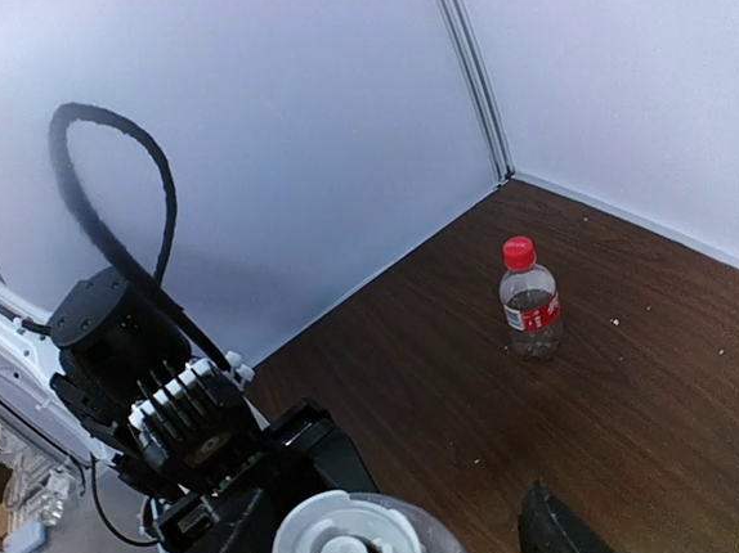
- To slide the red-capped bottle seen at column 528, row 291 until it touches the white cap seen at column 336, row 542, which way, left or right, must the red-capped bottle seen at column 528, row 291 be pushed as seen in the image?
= left
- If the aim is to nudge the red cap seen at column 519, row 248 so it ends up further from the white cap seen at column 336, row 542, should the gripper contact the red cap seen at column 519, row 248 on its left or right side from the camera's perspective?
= left
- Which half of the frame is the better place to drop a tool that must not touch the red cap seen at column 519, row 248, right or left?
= left
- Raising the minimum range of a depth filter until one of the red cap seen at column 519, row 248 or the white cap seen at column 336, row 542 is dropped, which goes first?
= the white cap
